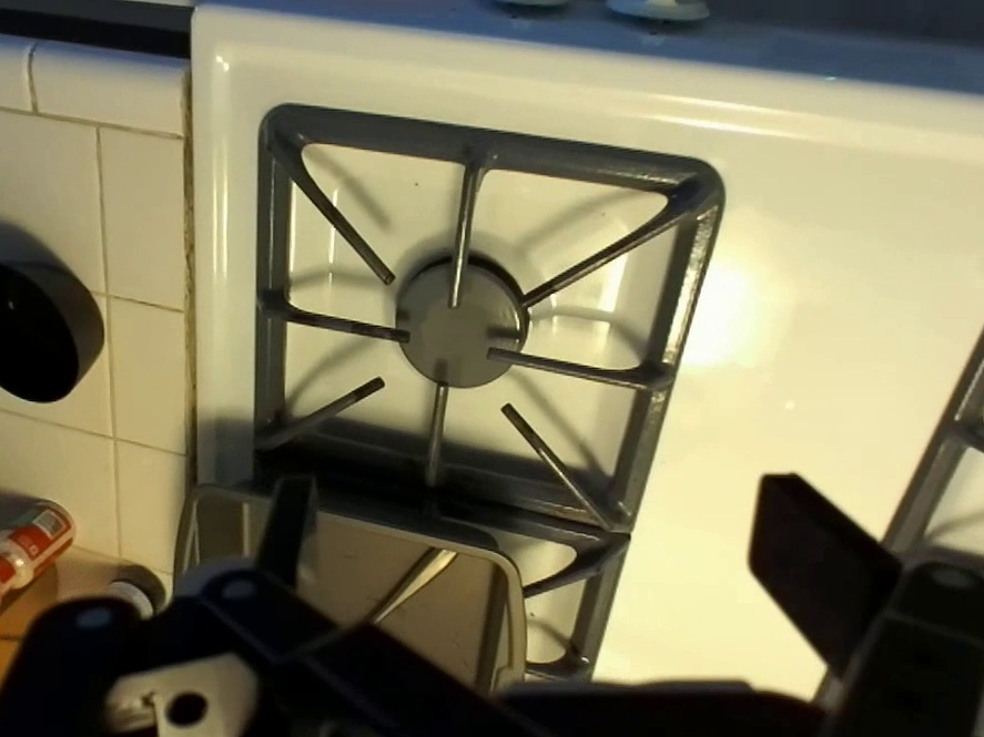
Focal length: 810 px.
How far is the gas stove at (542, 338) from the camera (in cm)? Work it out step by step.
Physical size ≈ 45.0 cm
Opposite edges: (197, 315), (960, 366)
Apparent size = sqrt((960 - 197)^2 + (366 - 315)^2) = 765 px
Depth = focal length * physical size / apparent size = 810 * 45.0 / 765 = 47.6 cm
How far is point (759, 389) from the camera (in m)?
0.476
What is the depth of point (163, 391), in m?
0.580
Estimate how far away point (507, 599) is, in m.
0.517
